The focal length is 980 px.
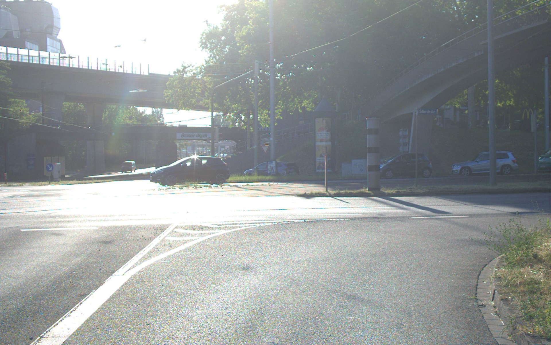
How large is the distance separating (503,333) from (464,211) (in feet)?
53.5

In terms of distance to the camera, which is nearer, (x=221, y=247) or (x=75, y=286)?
(x=75, y=286)

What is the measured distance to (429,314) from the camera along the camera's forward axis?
9.43 meters

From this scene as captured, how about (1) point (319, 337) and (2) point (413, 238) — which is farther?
(2) point (413, 238)

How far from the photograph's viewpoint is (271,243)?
16.3 metres

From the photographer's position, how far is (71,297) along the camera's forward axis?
10326 mm

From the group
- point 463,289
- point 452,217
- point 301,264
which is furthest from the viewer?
point 452,217

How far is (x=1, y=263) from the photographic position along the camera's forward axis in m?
13.6

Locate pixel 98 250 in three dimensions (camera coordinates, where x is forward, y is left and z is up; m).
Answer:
(15.16, 2.70, -1.25)

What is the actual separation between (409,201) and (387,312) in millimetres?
19068

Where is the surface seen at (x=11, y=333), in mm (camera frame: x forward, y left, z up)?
(8400, 2239, -1391)

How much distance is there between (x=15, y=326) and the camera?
28.6 ft

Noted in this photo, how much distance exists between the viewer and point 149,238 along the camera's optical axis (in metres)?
17.3

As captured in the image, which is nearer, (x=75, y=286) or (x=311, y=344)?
(x=311, y=344)

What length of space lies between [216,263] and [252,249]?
188cm

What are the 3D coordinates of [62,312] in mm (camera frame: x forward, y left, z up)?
(9313, 2001, -1345)

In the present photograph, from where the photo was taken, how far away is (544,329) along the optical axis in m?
7.94

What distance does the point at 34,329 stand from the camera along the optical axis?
27.7 ft

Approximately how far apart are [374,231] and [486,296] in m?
8.20

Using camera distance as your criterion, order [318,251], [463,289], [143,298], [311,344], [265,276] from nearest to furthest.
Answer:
[311,344] < [143,298] < [463,289] < [265,276] < [318,251]

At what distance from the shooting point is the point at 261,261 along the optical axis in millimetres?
13638

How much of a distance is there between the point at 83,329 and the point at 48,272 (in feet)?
13.7

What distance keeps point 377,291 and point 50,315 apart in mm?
3701
